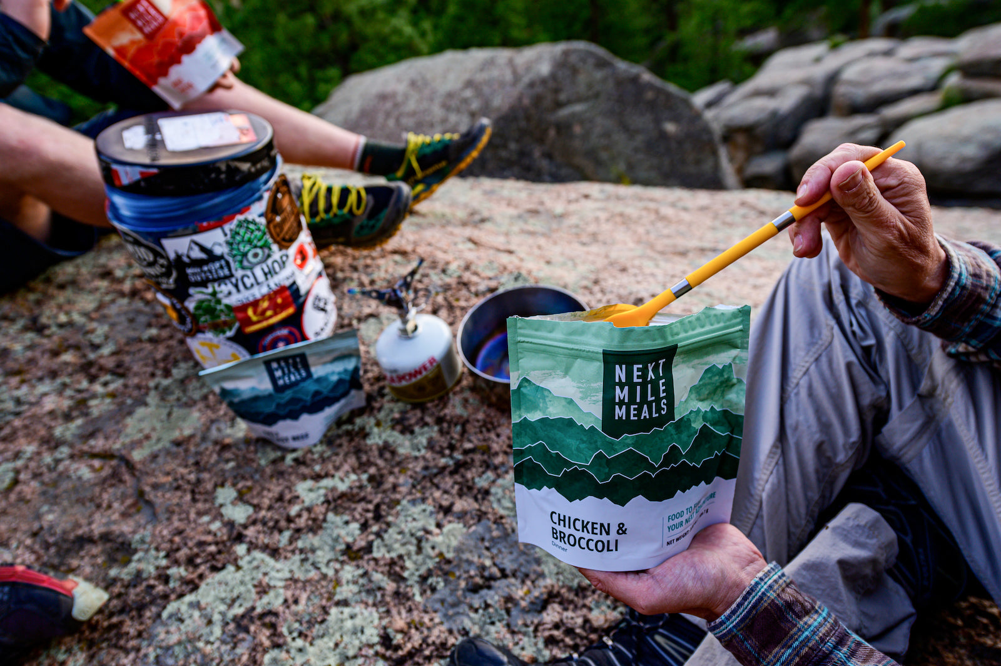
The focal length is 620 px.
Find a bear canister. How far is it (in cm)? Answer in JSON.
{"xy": [215, 231], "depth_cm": 61.5}
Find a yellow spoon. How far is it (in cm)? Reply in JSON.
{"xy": [719, 261], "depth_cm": 45.4}
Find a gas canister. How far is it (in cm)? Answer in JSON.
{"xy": [415, 346], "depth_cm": 68.2}
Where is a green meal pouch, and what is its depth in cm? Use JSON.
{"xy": [625, 432], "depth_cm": 41.6}
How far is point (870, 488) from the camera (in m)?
0.581
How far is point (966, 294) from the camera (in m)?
0.501
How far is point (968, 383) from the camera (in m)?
0.521
